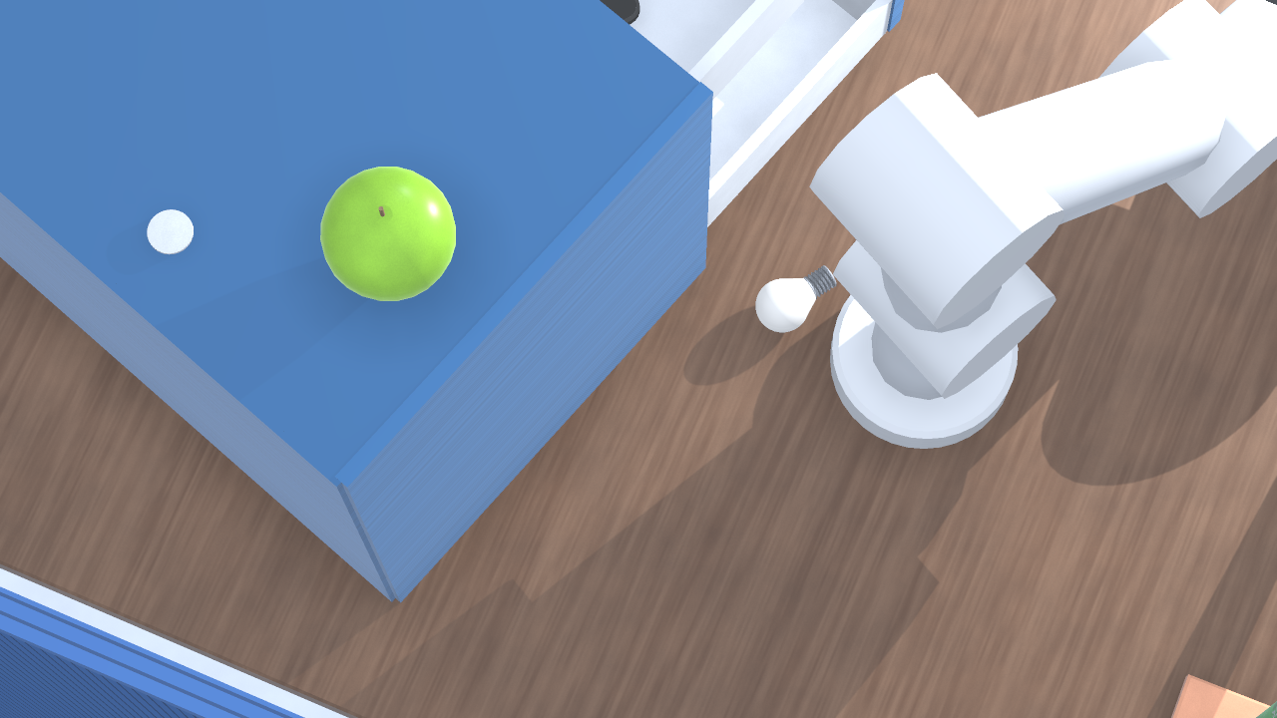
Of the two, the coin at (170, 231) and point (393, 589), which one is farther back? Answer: point (393, 589)
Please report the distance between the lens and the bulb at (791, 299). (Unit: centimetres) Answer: 194
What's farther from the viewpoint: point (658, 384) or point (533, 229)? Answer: point (658, 384)
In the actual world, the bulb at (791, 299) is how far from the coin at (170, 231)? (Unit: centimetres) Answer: 47
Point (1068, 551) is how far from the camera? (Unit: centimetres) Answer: 193
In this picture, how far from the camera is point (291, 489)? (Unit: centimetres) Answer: 180
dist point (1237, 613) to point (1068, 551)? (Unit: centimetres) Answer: 12
